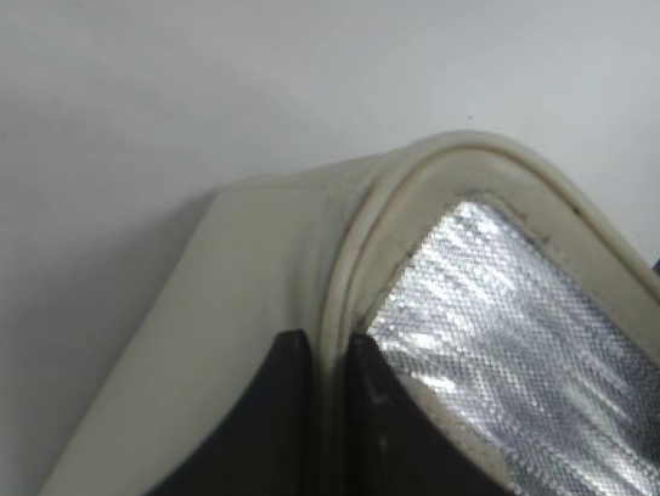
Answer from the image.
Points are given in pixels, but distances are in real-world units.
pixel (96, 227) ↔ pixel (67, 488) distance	9.5 centimeters
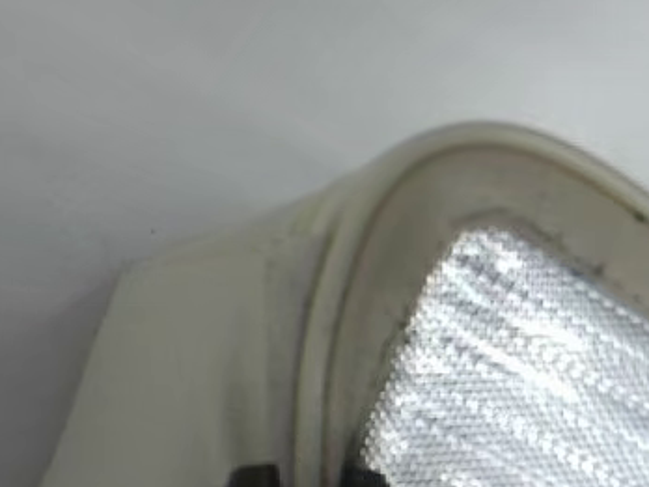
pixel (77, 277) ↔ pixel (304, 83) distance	9.0 centimeters
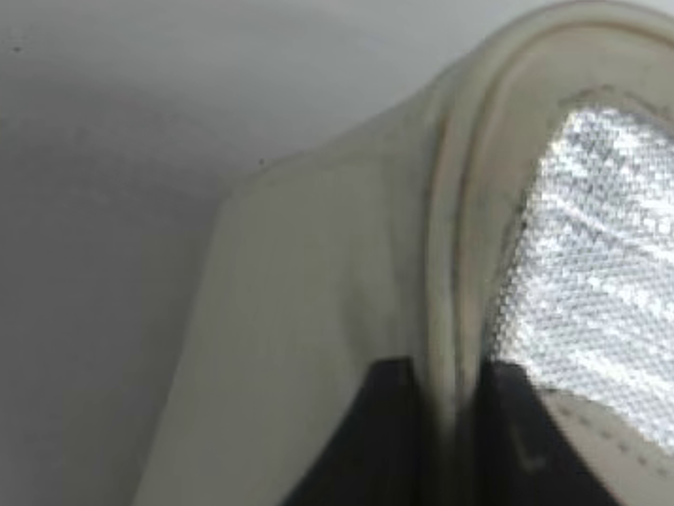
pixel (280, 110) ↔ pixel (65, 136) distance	5.9 centimeters
